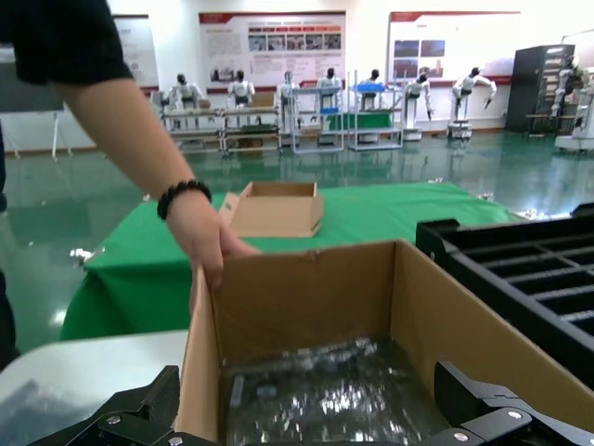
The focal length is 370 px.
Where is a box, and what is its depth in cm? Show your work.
Position in the image: (269, 209)
Edges: (222, 209), (322, 209)
Apparent span = 322 − 222 = 100 px
True span ≈ 28.9 cm
Distance = focal length × true span ÷ apparent span = 370 × 28.9 ÷ 100 = 106.9 cm
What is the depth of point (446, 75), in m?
8.669
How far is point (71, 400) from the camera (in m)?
0.437
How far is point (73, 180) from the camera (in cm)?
521.5
